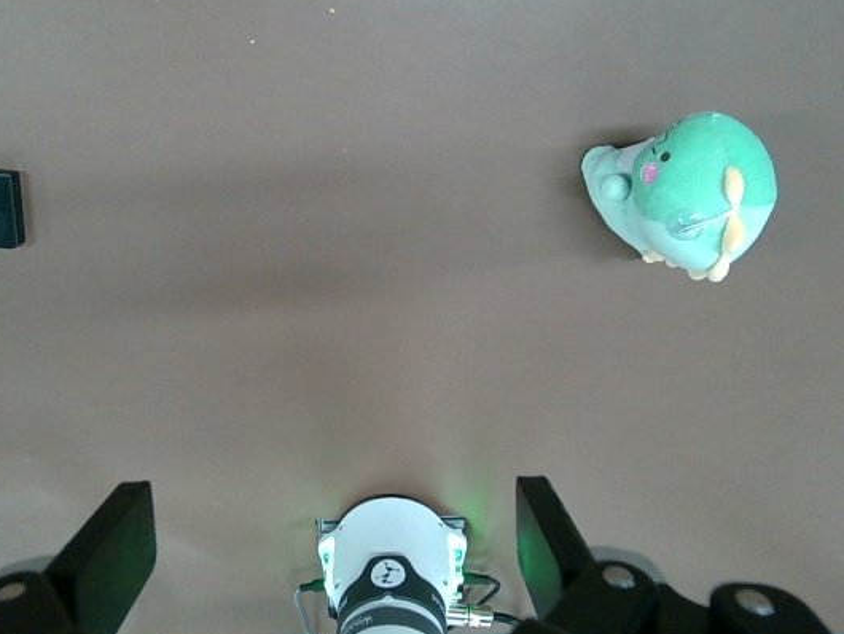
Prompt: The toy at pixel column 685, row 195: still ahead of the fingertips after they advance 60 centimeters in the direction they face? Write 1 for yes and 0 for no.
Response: 0

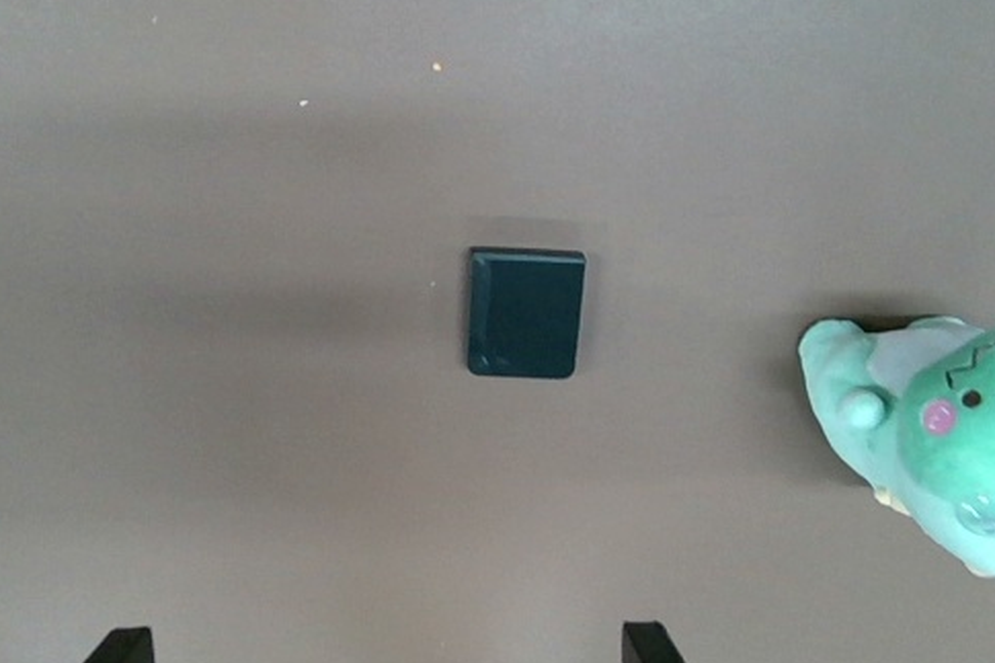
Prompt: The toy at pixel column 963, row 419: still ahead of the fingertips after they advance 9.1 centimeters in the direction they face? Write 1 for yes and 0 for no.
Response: 1

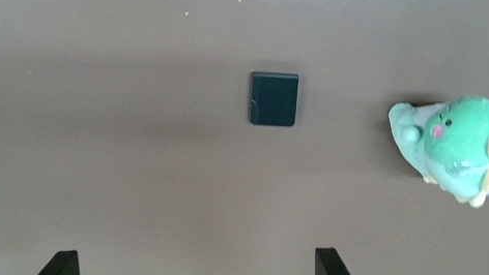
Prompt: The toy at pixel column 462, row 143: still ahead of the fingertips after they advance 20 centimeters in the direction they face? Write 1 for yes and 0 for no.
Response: 1

